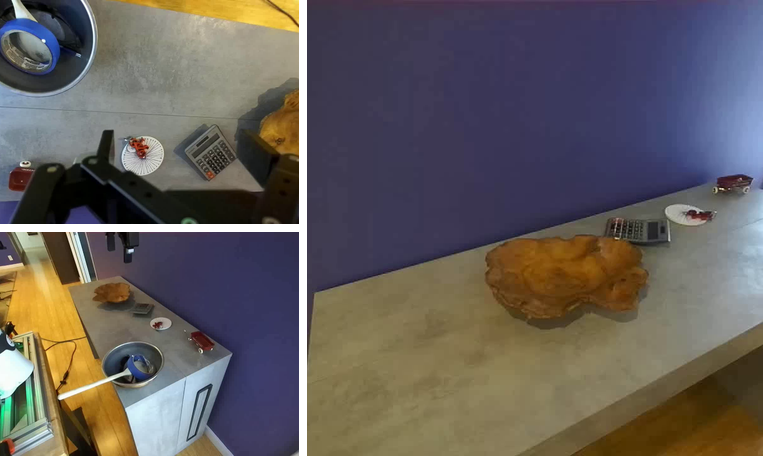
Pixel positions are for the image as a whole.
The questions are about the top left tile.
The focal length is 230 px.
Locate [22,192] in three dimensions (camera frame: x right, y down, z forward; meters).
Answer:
(-0.288, 0.183, 0.497)

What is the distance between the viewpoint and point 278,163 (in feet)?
0.39

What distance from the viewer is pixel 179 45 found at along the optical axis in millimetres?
495

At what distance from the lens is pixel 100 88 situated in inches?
18.70

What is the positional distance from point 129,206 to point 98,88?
1.352 ft

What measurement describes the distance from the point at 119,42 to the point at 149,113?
0.17m

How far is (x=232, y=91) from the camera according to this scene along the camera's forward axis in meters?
0.57

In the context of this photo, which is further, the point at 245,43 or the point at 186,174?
the point at 186,174

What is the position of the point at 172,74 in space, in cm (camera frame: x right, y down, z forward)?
(5.0, -8.3, 51.1)

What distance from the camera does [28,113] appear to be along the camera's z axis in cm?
45.0

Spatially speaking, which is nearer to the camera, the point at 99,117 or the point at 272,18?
the point at 99,117

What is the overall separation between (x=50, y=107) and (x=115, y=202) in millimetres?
415

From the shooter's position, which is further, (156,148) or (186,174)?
(186,174)

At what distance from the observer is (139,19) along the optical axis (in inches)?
17.87

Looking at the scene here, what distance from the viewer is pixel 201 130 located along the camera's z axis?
22.77 inches

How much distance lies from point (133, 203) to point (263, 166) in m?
0.09

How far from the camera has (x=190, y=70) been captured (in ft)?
1.71
